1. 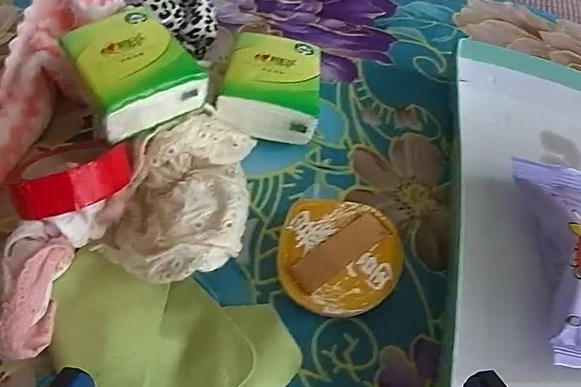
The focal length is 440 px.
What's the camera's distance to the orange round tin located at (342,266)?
It's roughly 16.6 cm from the lens.

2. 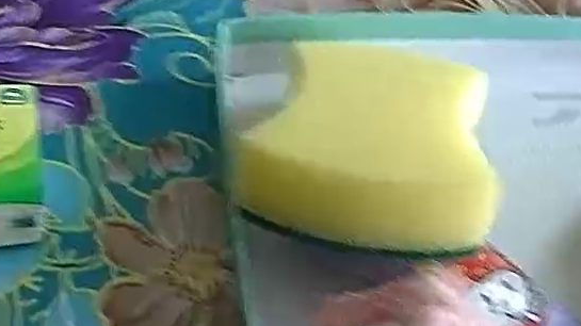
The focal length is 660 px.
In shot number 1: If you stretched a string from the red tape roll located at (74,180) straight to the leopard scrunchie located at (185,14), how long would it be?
My estimate is 13.3 cm.

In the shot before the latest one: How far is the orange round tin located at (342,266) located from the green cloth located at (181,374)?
approx 7.4 cm

